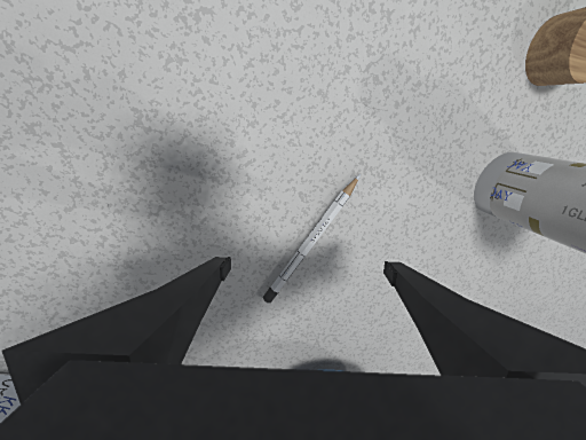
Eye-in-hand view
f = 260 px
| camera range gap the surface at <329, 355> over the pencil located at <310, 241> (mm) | 69 |
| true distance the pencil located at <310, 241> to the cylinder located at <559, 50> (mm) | 200 |
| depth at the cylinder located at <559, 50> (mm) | 163 |
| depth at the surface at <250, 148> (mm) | 161 |
